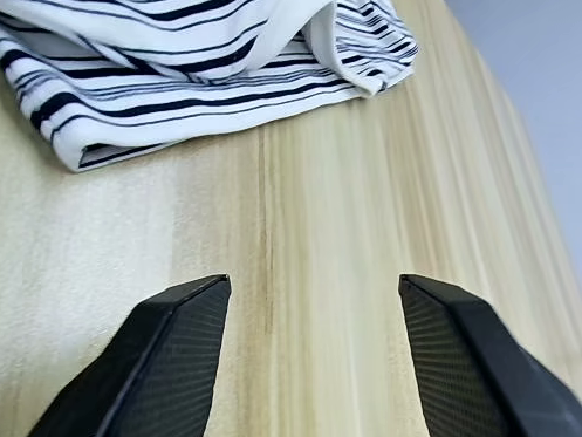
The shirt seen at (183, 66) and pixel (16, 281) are 11 centimetres apart.
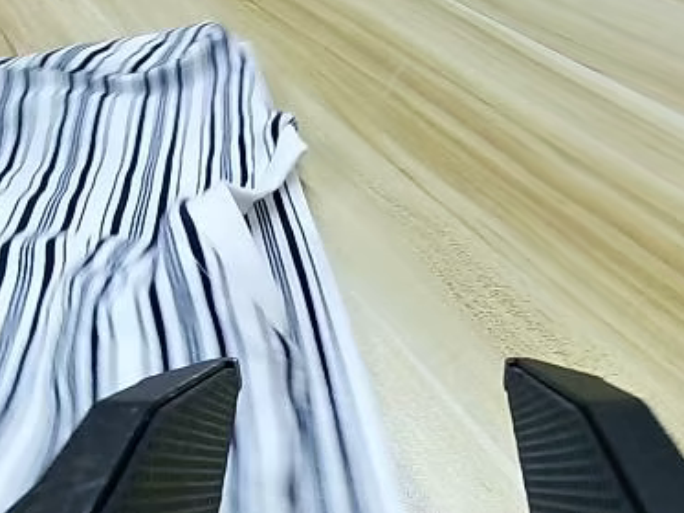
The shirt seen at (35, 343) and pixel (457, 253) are 16 centimetres apart.
